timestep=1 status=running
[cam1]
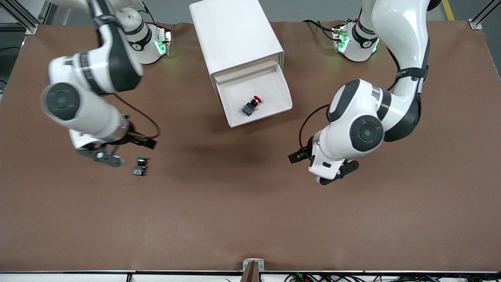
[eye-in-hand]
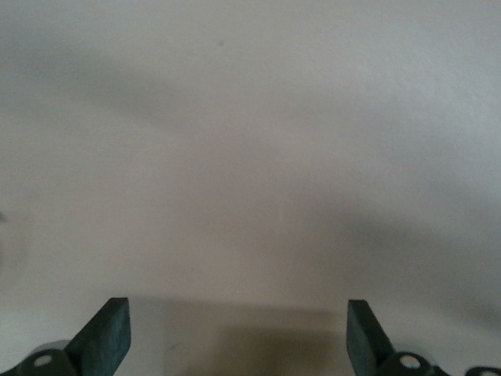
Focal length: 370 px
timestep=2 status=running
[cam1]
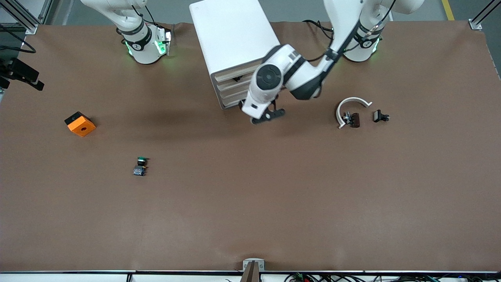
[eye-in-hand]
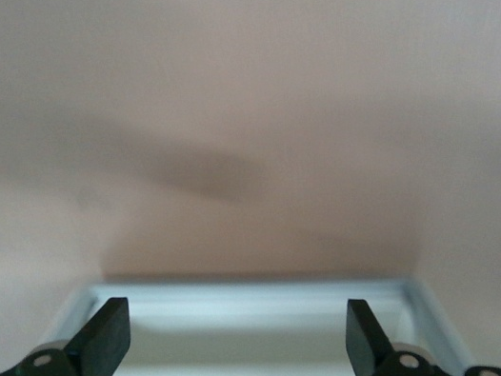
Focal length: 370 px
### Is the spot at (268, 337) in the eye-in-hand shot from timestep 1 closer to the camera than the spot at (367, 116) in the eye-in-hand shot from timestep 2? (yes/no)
No

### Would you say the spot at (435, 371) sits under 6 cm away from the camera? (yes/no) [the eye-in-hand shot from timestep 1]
No

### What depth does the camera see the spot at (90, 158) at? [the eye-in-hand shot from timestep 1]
38.3 cm

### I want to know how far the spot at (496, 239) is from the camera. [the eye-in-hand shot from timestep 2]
29.0 cm

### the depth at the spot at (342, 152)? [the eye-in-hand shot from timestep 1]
38.6 cm

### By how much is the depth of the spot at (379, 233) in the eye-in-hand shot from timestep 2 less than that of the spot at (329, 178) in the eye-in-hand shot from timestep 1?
10.7 cm

